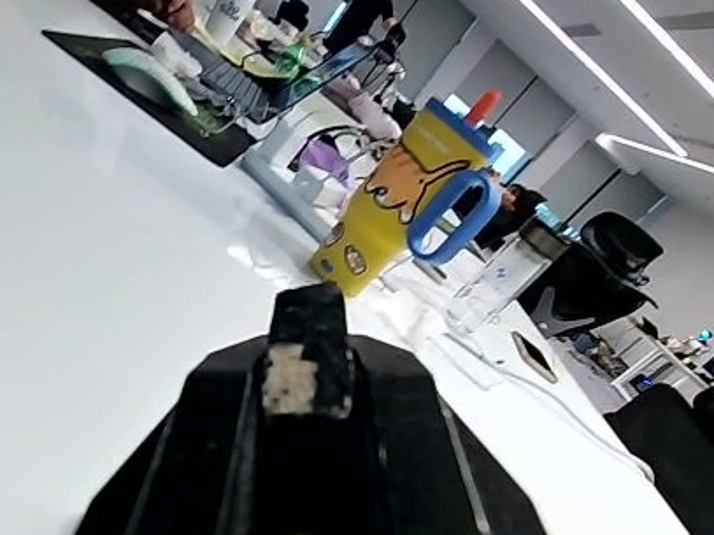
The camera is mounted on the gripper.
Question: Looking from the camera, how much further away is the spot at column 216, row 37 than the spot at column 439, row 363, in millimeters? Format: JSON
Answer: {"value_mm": 787}

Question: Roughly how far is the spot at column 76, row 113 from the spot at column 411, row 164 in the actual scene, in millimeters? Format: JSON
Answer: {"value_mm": 305}

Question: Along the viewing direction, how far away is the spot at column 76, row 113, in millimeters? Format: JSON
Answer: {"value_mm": 457}

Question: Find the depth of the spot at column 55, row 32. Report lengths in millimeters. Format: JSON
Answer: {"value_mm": 594}

